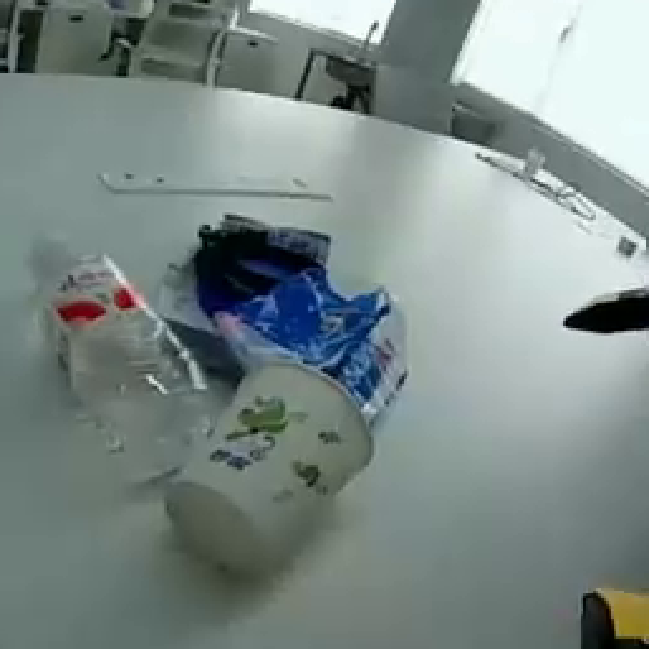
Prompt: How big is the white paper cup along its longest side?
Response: 3.9 inches.

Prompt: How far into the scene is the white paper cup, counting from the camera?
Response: 8.6 inches.

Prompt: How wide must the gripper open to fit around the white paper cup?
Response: 2.2 inches.

